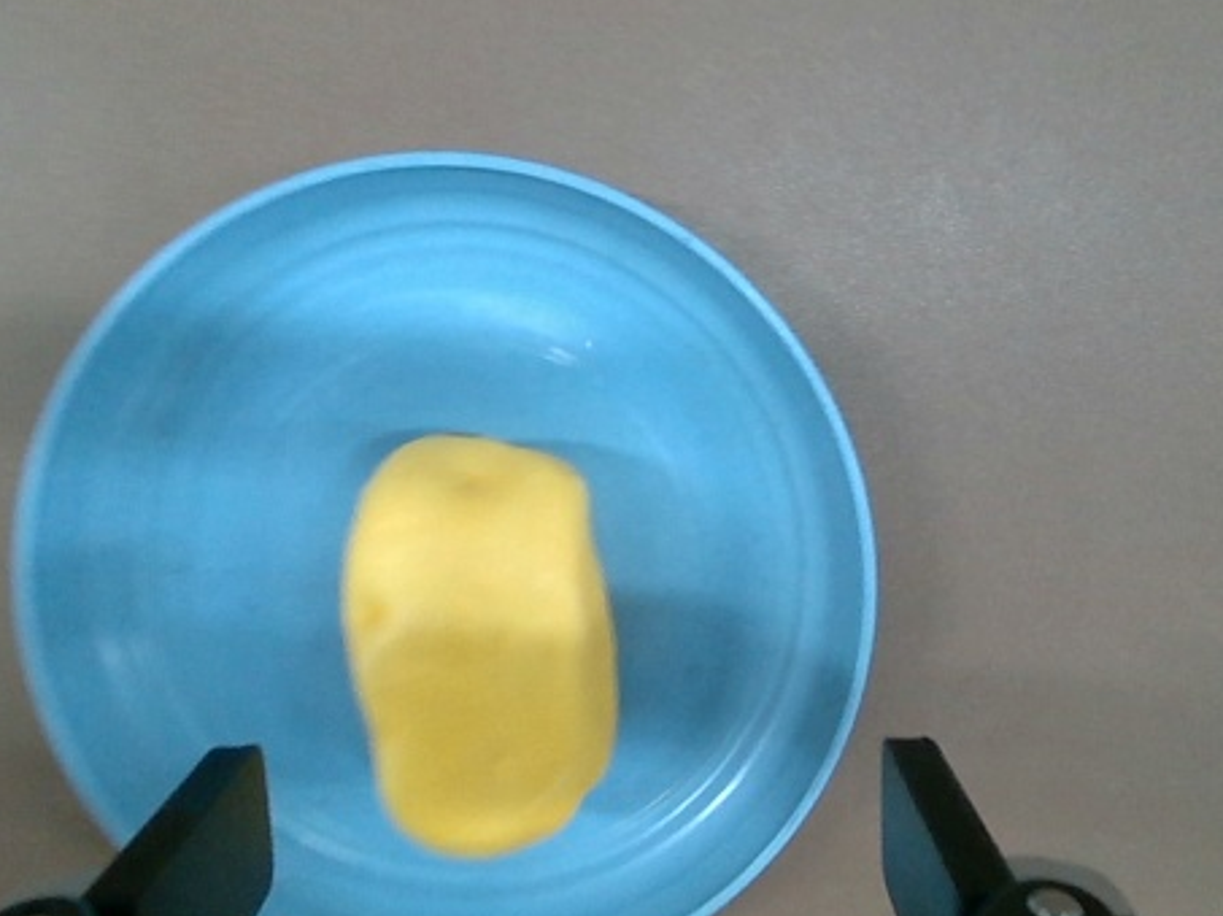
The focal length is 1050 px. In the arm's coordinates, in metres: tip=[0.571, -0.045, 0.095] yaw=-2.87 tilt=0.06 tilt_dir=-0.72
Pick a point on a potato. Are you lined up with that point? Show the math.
Potato: pixel (479, 641)
Going straight down, the gripper lands at: (603, 648)
Gap right in the picture: about -0.026 m
Gap up in the picture: about 0.005 m
Picture right, in the arm's axes = (cos(yaw), sin(yaw)) = (cos(-2.87), sin(-2.87)) = (-0.963, -0.268)
Picture up, in the arm's axes = (-sin(yaw), cos(yaw)) = (0.268, -0.963)
Move = gap right * picture right + gap up * picture up = -0.026 * (-0.963, -0.268) + 0.005 * (0.268, -0.963) = (0.026, 0.002) m
Goal = tip + move = (0.571, -0.045) + (0.026, 0.002) = (0.597, -0.043) m
Distance to move = sqrt(0.026^2 + 0.002^2) = 0.026 m
Lined up (within 0.02 m)? 0.026 >= 0.02, so no
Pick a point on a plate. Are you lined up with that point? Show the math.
Plate: pixel (182, 552)
Going straight down, the gripper lands at: (603, 648)
Gap right in the picture: about -0.106 m
Gap up in the picture: about 0.015 m
Picture right, in the arm's axes = (cos(yaw), sin(yaw)) = (cos(-2.87), sin(-2.87)) = (-0.963, -0.268)
Picture up, in the arm's axes = (-sin(yaw), cos(yaw)) = (0.268, -0.963)
Move = gap right * picture right + gap up * picture up = -0.106 * (-0.963, -0.268) + 0.015 * (0.268, -0.963) = (0.106, 0.014) m
Goal = tip + move = (0.571, -0.045) + (0.106, 0.014) = (0.677, -0.031) m
Distance to move = sqrt(0.106^2 + 0.014^2) = 0.107 m
Lined up (within 0.02 m)? 0.107 >= 0.02, so no
